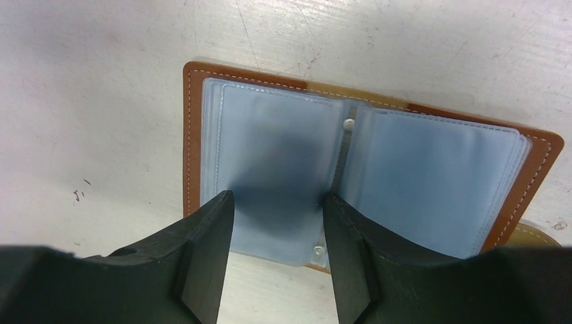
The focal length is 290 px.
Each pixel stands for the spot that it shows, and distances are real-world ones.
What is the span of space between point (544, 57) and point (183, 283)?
147 mm

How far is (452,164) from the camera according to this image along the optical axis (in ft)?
0.415

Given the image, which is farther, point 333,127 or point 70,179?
point 70,179

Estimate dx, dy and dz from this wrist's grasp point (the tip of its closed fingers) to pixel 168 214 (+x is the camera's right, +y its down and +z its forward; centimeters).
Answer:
(-6.9, 1.5, 3.2)

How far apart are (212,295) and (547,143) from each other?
147mm

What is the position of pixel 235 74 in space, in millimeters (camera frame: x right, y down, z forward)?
(-23, -41, 137)

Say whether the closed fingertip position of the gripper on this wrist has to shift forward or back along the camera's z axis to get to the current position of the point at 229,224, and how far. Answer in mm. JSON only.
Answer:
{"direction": "back", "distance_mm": 20}

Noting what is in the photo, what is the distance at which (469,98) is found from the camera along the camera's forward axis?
0.121 meters

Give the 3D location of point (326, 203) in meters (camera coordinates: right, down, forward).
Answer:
(0.020, 0.019, 0.136)

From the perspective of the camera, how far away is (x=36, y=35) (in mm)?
151

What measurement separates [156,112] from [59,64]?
0.192 feet

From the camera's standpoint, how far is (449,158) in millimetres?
126

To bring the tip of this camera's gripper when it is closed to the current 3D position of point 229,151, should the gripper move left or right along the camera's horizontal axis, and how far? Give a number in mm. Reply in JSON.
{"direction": "left", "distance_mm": 24}

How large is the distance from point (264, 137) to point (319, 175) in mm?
32

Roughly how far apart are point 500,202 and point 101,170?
0.216 metres

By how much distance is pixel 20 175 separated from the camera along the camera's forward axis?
0.195 metres

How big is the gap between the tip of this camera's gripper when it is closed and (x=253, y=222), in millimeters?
24

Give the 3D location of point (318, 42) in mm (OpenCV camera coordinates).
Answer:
(15, -51, 124)

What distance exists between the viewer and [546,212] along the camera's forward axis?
13.3cm

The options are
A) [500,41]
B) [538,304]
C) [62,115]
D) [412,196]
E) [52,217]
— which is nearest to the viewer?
[538,304]

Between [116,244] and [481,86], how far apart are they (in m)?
0.233

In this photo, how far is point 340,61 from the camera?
0.126 metres

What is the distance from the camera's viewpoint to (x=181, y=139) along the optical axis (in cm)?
15.7

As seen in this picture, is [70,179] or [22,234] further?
[22,234]

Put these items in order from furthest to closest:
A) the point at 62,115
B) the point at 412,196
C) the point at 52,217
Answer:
the point at 52,217 → the point at 62,115 → the point at 412,196

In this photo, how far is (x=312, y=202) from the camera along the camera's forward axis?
0.490ft

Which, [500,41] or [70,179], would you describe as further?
[70,179]
